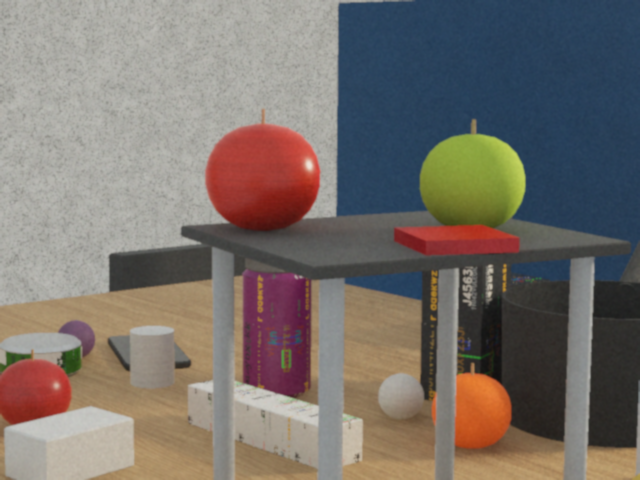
- what is distance of pixel (551, 242) to the camera
Options: 2.8 feet | 1.8 feet
- 2.8 feet
- Is the tile located at (456, 240) farther from the camera than pixel (508, 221)?
Options: Yes | No
- No
- Which one is more in the foreground, the ball located at (401, 396) or pixel (254, 107)?
Options: pixel (254, 107) | the ball located at (401, 396)
- the ball located at (401, 396)
- The can located at (44, 348) is less than 2 feet from camera, true?
Options: Yes | No
- No
- Depth to the jar located at (276, 330), please.
Options: 4.3 feet | 1.2 feet | 0.7 feet | 2.3 feet
- 4.3 feet
- I want the one farther from the camera, pixel (627, 83) or pixel (275, 186).
Options: pixel (627, 83) | pixel (275, 186)
- pixel (627, 83)
- Does the gap between the lens and pixel (244, 295) exceed 2 feet?
Options: Yes | No
- Yes
